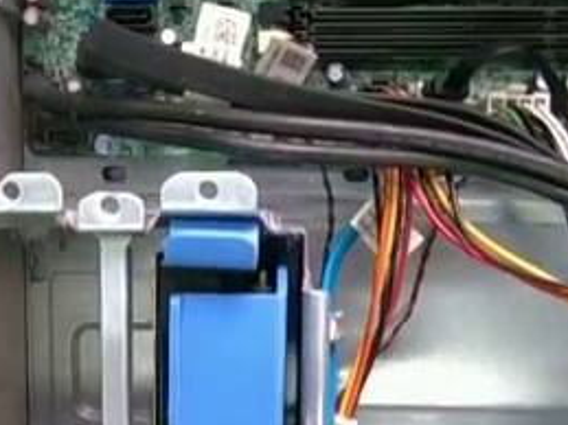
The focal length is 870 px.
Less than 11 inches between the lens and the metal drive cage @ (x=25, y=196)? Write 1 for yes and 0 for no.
1
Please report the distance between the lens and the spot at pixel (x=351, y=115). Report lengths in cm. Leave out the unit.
23.4
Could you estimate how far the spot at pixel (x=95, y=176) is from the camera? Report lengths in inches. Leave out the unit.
12.2
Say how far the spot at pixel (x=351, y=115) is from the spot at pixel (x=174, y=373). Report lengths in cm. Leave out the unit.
10.1
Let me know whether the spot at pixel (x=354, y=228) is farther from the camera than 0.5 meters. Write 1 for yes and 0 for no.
0
